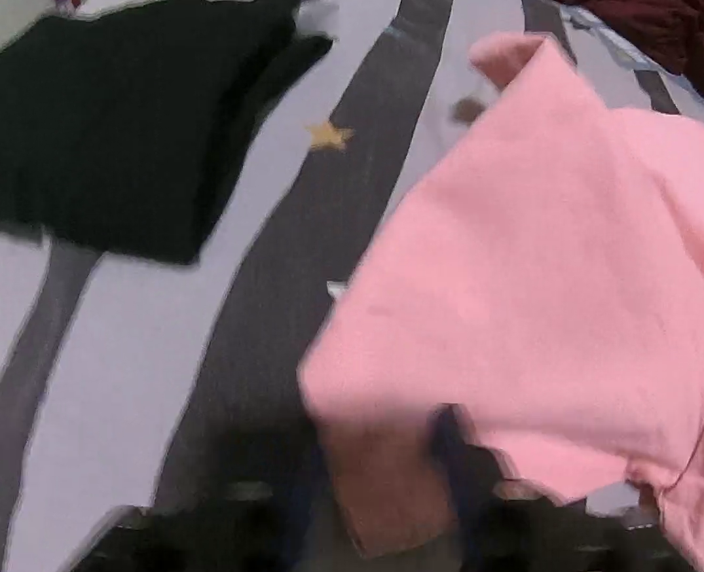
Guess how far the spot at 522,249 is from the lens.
Approximately 14.0 cm
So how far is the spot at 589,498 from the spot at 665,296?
Approximately 8.9 cm
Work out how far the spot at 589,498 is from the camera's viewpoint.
Approximately 11.2 cm
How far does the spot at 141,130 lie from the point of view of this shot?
Approximately 14.9 cm
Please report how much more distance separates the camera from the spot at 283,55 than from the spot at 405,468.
Approximately 8.7 cm
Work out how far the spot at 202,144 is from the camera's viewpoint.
Approximately 15.5 cm
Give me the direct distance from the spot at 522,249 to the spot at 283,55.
Approximately 16.8 cm
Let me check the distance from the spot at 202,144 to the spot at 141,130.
Approximately 3.0 cm
